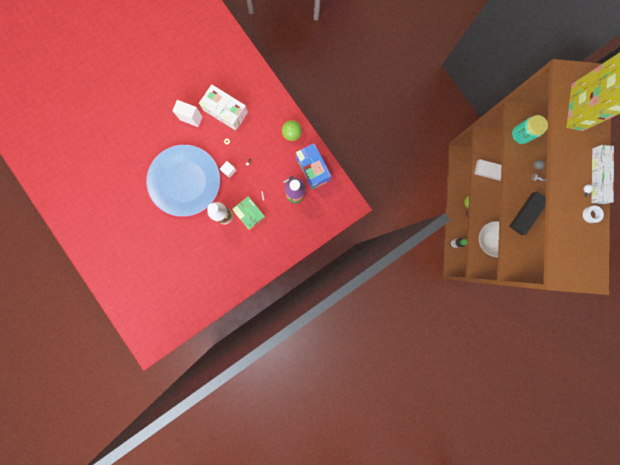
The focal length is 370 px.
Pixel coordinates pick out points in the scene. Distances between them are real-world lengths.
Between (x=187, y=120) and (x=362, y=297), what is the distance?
4.223 feet

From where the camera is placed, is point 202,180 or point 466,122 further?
point 466,122

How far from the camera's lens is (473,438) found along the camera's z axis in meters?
2.01

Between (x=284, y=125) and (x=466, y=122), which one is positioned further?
(x=466, y=122)

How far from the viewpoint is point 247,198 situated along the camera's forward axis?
125.7 cm

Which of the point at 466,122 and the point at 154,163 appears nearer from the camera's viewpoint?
the point at 154,163

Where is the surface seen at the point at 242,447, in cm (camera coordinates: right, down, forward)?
(-35.4, 113.5, 197.2)

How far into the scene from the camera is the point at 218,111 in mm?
1243

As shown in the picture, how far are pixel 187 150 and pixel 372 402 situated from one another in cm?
159.3

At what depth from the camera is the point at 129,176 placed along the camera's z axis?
1279 mm

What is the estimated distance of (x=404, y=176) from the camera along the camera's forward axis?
6.952ft

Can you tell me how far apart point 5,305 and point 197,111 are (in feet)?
5.46

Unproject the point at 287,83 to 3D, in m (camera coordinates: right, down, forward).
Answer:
(-0.127, -0.857, 2.145)

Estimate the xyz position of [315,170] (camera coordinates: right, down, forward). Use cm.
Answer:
(1.9, -20.0, 121.5)

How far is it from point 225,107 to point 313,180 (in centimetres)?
38.7

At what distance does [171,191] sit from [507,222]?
1293 millimetres

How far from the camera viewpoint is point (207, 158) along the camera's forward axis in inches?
50.14

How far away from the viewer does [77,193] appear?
49.97 inches

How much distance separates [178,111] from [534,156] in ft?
4.55

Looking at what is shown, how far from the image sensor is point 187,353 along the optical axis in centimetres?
200.4

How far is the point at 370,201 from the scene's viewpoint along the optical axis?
210.1 cm
